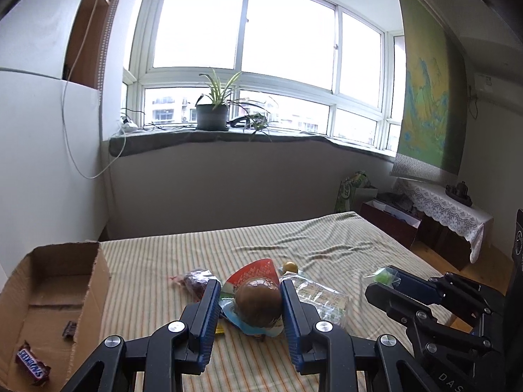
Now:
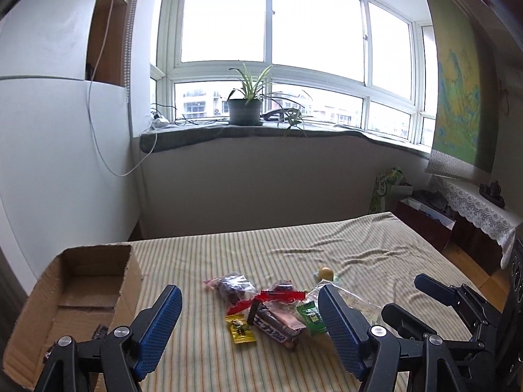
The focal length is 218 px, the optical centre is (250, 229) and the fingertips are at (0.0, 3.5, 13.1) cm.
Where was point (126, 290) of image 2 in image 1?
[95, 287]
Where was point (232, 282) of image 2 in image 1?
[198, 276]
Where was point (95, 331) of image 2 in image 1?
[65, 328]
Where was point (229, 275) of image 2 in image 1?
[195, 270]
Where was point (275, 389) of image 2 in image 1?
[247, 379]
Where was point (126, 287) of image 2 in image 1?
[95, 282]
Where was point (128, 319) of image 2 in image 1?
[96, 315]
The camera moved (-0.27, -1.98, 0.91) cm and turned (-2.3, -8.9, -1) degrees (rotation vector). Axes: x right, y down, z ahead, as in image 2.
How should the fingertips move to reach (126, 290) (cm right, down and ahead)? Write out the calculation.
Same point in image 1: (95, 287)
Lens distortion: noticeable, but triangulation still works here
Corrected for the turn = (95, 287) rotated by (2.3, 8.9, 1) degrees = (142, 271)
Disparity in y = 271 − 290 = -19 px
Pixels from centre = 271 − 229 = 42 px
Depth = (focal length × move down − pixels from centre × move ahead) / disparity = (218 × (-1.98) − 42 × 0.91) / (-19) = (-431.64 − 38.22) / (-19) = -469.86 / (-19) = 24.7 cm
Right of the camera ≈ -16.3 cm
Down from the camera ≈ 8.1 cm
From the fingertips = (right, down, depth) − fingertips = (-16.3, 8.1, 24.7) − (0.0, 3.5, 13.1) = (-16.3, 4.6, 11.6) cm
Is that point where the fingertips would close? no
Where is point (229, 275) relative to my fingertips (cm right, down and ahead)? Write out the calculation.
Same point in image 1: (195, 270)
Lens distortion: too large to triangulate
Estimated depth ≈ 31.4 cm
Right of the camera = (x − centre x) × depth / focal length = (229 − 250) × 31.4 / 218 = -3.0 cm
Down from the camera = (y − centre y) × depth / focal length = (275 − 229) × 31.4 / 218 = 6.6 cm
From the fingertips = (right, down, depth) − fingertips = (-3.0, 6.6, 31.4) − (0.0, 3.5, 13.1) = (-3.0, 3.1, 18.3) cm
Is that point where the fingertips would close? no
